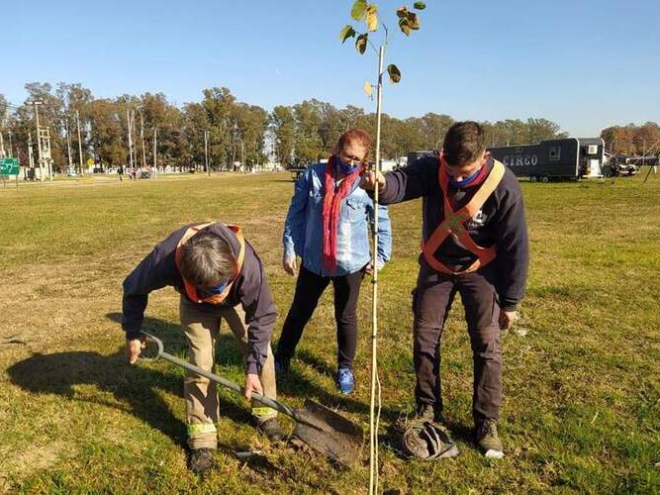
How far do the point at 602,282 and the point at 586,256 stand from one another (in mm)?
2121

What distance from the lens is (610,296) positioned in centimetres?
674

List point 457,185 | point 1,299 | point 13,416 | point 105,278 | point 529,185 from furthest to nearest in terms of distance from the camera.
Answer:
point 529,185, point 105,278, point 1,299, point 13,416, point 457,185

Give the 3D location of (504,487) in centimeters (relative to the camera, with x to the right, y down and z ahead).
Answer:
(102, 140, 299)

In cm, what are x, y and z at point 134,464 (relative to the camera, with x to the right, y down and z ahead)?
(-122, 135, 317)

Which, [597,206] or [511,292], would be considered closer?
[511,292]

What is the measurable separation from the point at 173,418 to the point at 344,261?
5.58 feet

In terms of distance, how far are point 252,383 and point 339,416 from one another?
0.61 metres

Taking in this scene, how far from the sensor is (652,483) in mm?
2970

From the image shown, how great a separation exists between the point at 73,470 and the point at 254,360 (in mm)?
1316

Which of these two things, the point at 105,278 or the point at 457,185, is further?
the point at 105,278

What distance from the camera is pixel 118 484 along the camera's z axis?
3.00 meters

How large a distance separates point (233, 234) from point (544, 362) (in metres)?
3.26

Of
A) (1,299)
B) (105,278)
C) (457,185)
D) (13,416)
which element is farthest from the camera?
(105,278)

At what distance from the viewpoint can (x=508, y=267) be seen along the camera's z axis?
122 inches

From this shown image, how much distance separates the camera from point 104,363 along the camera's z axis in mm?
4580

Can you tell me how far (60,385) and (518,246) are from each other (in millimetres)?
3688

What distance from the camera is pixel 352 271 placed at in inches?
153

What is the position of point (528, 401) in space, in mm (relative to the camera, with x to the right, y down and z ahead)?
(1536, 1189, 3961)

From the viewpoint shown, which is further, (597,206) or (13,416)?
(597,206)

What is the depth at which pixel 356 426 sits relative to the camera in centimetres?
317

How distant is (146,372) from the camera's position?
14.4 feet

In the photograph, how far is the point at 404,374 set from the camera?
14.6 feet
